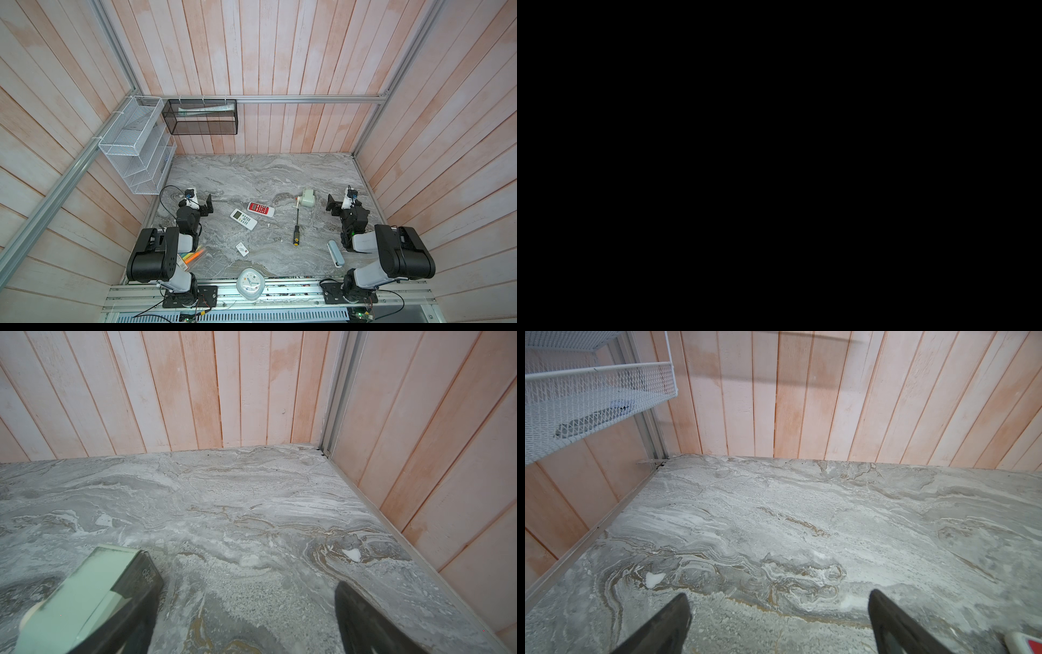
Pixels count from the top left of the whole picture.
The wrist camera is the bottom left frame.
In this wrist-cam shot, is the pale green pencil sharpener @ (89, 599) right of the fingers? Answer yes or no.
no
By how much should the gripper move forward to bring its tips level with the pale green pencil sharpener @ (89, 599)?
2.8 centimetres along the approach axis.
